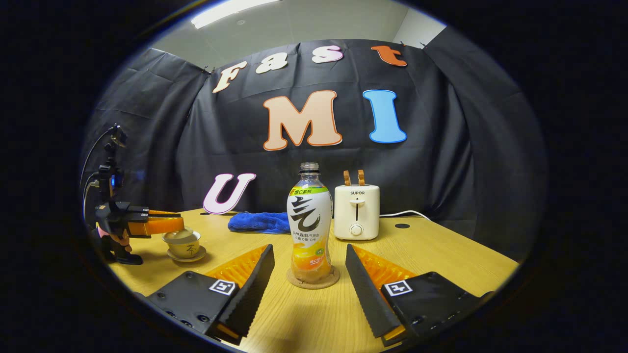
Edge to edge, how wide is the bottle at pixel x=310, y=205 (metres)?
Roughly 0.056 metres.
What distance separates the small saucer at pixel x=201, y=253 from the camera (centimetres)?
Roughly 23.4 centimetres.
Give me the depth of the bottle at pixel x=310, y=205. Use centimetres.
Roughly 19.6 centimetres.
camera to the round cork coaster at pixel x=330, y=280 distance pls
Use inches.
Roughly 8.4 inches.
